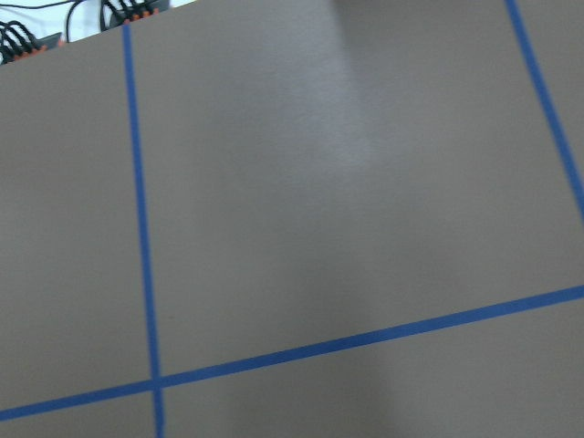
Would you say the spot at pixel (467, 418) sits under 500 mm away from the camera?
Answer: Yes
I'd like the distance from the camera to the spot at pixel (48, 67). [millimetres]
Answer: Around 494 mm
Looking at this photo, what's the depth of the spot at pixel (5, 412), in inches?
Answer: Around 16.1 in
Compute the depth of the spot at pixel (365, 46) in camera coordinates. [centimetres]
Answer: Around 42.9 cm
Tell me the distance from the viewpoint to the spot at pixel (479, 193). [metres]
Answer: Around 0.378 m
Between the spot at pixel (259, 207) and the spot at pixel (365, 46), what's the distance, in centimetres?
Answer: Around 19.6 cm
